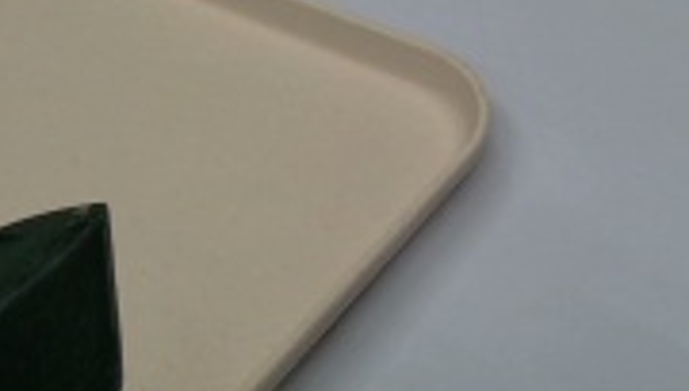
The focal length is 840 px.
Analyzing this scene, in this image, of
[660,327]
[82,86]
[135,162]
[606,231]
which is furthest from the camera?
[82,86]

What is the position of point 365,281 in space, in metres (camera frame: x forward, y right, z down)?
(0.197, 0.006, 0.020)

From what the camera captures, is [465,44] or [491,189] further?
[465,44]

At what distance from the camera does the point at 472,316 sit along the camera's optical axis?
19.6 cm

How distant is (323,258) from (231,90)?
0.243ft

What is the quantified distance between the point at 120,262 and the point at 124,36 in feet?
0.323

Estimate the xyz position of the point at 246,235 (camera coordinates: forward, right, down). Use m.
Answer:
(0.216, -0.024, 0.010)

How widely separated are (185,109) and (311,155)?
4.5cm

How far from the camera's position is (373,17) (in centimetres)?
28.4

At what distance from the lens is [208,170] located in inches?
9.20

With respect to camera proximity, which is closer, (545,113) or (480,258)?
(480,258)

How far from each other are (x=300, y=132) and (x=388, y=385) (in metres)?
0.085

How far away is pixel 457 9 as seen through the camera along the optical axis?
284mm

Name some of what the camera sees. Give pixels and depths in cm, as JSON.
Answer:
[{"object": "tray", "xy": [5, 93], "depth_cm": 26.4}]

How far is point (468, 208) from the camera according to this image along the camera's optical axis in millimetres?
219

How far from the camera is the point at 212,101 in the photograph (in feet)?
0.832

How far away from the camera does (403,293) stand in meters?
0.203

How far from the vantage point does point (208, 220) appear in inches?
8.67
